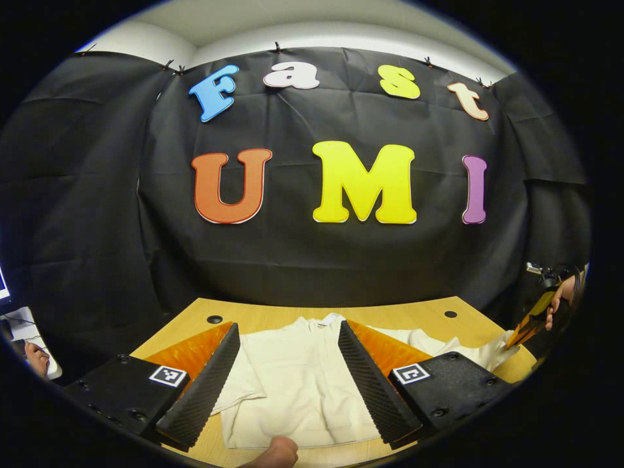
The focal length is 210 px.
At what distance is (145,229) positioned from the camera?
0.64 m

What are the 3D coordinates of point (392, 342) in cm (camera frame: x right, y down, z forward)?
(5.1, 7.4, 10.4)

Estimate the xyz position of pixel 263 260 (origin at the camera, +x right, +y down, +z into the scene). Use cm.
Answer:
(-15.9, 10.1, 66.5)

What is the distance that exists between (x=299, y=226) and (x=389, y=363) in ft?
1.90

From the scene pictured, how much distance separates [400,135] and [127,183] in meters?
1.04

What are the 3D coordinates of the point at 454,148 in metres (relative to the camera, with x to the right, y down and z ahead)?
(0.538, -0.360, 0.578)

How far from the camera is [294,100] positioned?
1.992ft

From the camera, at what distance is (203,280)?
0.69 m

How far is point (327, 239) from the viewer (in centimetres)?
64.9

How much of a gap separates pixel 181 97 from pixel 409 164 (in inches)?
38.89

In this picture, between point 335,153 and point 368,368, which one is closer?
point 368,368

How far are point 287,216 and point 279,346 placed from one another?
1.422 ft

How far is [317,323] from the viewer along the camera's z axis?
22.56 inches

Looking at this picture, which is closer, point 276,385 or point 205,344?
point 205,344

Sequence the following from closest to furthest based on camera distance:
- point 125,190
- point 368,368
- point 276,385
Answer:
1. point 368,368
2. point 276,385
3. point 125,190

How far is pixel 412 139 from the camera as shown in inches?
23.83

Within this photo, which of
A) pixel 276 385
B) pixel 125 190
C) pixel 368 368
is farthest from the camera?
pixel 125 190

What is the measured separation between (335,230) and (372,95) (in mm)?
613

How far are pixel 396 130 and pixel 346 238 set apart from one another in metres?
0.47

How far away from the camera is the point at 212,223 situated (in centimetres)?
65.7

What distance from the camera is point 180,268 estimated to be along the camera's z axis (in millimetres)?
700

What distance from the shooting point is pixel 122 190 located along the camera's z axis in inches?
20.92

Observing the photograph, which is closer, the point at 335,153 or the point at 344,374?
the point at 344,374
